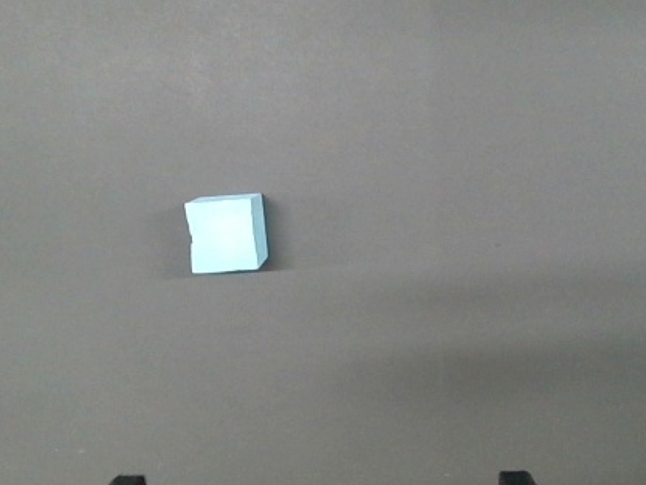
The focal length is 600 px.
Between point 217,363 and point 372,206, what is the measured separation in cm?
22.1

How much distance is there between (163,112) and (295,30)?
14.1 centimetres

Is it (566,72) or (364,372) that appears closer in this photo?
(566,72)

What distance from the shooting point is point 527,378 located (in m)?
0.59

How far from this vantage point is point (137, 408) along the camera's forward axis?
2.030ft

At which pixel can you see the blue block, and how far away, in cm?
(228,233), 52.2 cm

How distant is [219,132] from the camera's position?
1.872ft

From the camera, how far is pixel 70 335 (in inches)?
23.97

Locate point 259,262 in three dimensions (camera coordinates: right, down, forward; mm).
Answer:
(-55, 18, 531)

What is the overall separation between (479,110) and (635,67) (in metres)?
0.15

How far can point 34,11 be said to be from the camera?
561mm

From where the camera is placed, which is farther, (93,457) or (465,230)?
(93,457)

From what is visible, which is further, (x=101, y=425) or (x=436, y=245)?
(x=101, y=425)

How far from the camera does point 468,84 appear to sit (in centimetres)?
55.3

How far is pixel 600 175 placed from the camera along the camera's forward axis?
0.56 metres

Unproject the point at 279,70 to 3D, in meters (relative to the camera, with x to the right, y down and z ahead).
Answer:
(-0.038, -0.155, 0.559)

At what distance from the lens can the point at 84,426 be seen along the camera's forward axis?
624 mm

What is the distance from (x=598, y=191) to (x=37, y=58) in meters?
0.53
